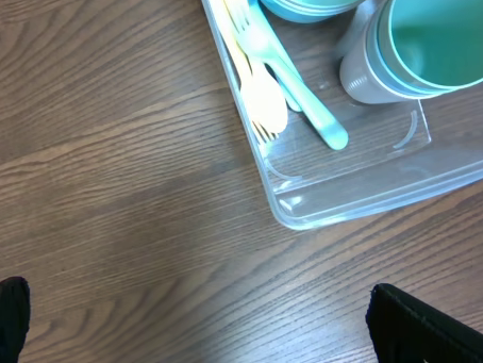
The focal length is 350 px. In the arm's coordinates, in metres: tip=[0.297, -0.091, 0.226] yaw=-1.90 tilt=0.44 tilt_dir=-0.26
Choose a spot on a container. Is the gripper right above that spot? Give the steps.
Container: pixel (432, 144)
Spot straight below the gripper: (208, 203)
Offset right in the image: about 0.206 m
Offset up in the image: about 0.058 m
Image right, in the arm's axes = (cos(yaw), sin(yaw)) = (cos(-1.90), sin(-1.90)) = (-0.323, -0.946)
Image up, in the arm's axes = (-sin(yaw), cos(yaw)) = (0.946, -0.323)
Move = offset right * image right + offset up * image up = 0.206 * (-0.323, -0.946) + 0.058 * (0.946, -0.323) = (-0.012, -0.214) m
New position = tip + move = (0.297, -0.091) + (-0.012, -0.214) = (0.285, -0.305) m
Length of the move = sqrt((-0.012)^2 + (-0.214)^2) = 0.214 m
Lined up (within 0.02 m)? 0.214 >= 0.02, so no
